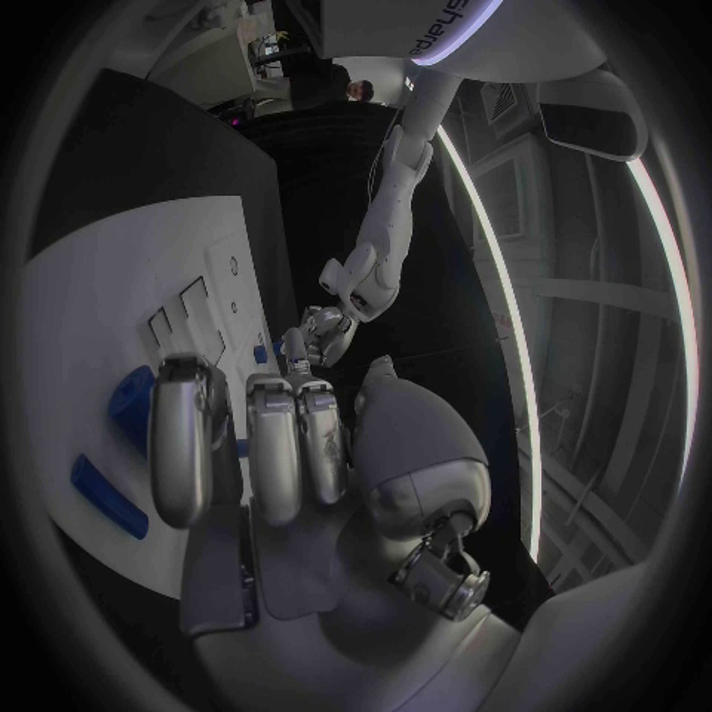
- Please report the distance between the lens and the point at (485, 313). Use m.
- Estimated at 1.024 metres.
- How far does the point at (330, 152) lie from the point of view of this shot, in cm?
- The camera is 99.5 centimetres from the point at (330, 152).
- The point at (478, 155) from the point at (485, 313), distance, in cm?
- I get 227.1 centimetres.
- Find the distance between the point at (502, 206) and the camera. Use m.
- Around 1.781 metres.
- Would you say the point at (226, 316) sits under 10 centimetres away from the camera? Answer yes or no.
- no
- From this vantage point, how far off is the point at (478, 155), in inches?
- About 71.7 inches from the camera.
